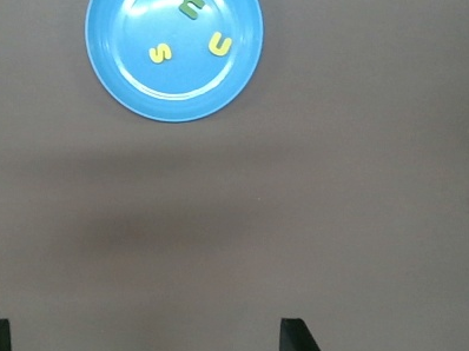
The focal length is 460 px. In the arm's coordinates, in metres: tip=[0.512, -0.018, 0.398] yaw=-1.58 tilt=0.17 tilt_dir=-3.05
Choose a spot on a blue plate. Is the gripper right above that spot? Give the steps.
Blue plate: at (173, 20)
Going straight down, the gripper lands at: (161, 123)
Gap right in the picture ≈ 0.018 m
Gap up in the picture ≈ 0.118 m
Picture right, in the arm's axes = (cos(yaw), sin(yaw)) = (cos(-1.58), sin(-1.58)) = (-0.009, -1.000)
Picture up, in the arm's axes = (-sin(yaw), cos(yaw)) = (1.000, -0.009)
Move = gap right · picture right + gap up · picture up = 0.018 · (-0.009, -1.000) + 0.118 · (1.000, -0.009) = (0.118, -0.019) m
Target = tip + move = (0.512, -0.018) + (0.118, -0.019) = (0.630, -0.037) m
Distance to move = √(0.118² + (-0.019)²) = 0.120 m
Lined up (within 0.02 m)? 0.120 ≥ 0.02, so no
